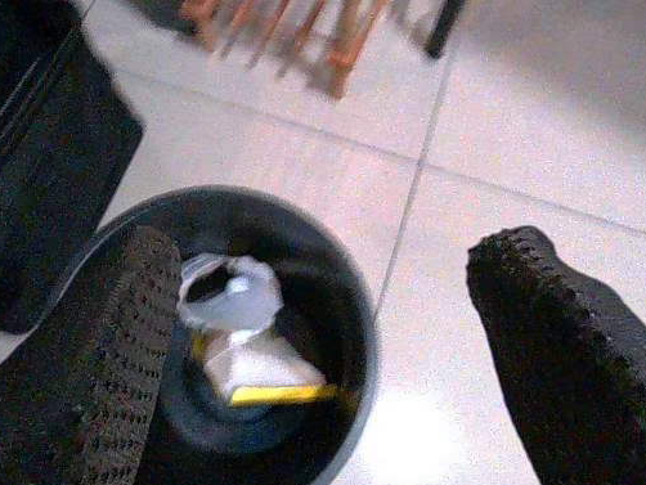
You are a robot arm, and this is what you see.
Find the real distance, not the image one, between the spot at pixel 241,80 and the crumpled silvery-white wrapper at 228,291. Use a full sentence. From the spot at pixel 241,80 to the crumpled silvery-white wrapper at 228,291 it is 37.2cm.
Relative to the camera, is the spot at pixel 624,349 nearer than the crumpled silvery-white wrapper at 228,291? yes
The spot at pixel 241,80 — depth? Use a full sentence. The estimated depth of the spot at pixel 241,80 from the camera is 73.7cm.
